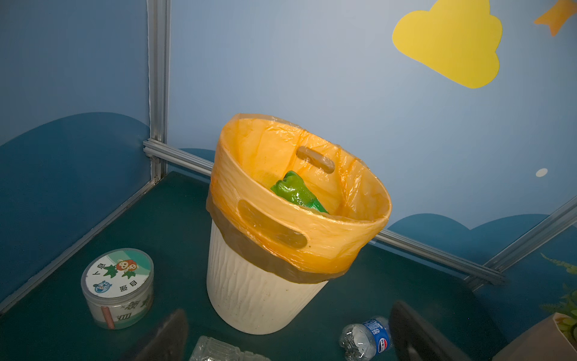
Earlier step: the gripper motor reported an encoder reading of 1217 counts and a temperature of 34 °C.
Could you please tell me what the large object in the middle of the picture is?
A white trash bin

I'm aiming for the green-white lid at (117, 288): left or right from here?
Left

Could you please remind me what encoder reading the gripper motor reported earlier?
1217 counts

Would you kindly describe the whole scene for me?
A white bin with an orange liner stands tilted in view on a dark green surface, with something green inside it. A round container with a printed lid is to the left, and clear plastic bottles lie near the bottom of the view. Behind them are blue panels with a yellow cloud-like shape, and part of a plant shows at the right edge.

